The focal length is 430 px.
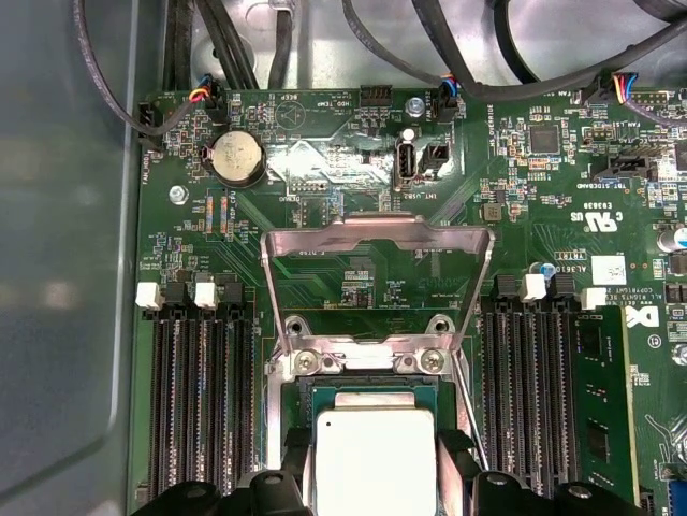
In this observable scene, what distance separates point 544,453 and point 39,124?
0.643 feet

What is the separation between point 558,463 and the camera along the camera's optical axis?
154mm

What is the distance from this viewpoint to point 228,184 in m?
0.167

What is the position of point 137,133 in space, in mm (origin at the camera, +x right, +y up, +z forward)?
(-82, 52, 169)

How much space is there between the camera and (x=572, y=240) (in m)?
0.166

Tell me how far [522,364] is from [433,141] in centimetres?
9.3

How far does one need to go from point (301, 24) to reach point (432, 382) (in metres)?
0.165

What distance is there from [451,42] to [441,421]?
0.131 metres

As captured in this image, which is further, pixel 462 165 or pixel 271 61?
pixel 271 61

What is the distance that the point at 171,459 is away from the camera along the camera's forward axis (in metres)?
0.156

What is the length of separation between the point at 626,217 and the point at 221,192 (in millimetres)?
161

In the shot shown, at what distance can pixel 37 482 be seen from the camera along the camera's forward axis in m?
0.116

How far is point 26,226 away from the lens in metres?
0.112

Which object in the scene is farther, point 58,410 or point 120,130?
point 120,130

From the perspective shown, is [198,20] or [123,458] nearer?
[123,458]

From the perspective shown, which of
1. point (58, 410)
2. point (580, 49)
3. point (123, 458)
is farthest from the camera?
point (580, 49)

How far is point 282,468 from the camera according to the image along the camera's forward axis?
11.9 centimetres

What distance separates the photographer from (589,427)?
14.6 centimetres

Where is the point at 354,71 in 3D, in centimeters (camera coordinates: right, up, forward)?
(0.5, 8.6, 18.9)

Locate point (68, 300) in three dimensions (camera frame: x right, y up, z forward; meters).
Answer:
(-0.085, -0.011, 0.129)

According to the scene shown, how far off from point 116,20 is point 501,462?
8.56 inches

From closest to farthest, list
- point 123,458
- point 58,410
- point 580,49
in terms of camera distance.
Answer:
point 58,410 → point 123,458 → point 580,49

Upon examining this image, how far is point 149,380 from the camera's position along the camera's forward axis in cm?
15.9
